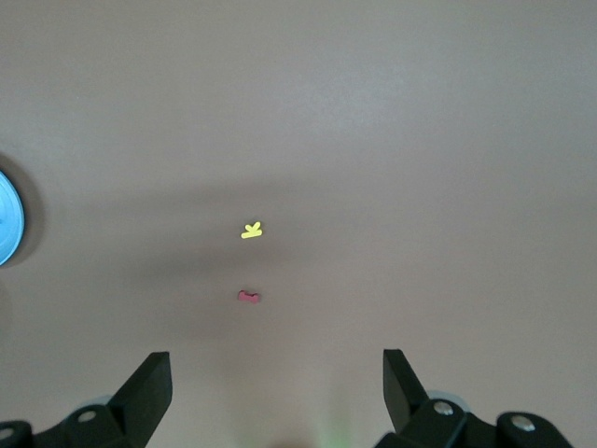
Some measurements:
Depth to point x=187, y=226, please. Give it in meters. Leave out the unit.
0.579
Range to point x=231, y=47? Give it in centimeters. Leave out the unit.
51.8
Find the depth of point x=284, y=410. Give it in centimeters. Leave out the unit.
66.6
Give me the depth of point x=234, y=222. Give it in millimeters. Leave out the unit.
580
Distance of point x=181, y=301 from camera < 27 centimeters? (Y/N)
N
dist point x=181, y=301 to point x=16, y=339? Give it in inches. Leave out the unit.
11.8
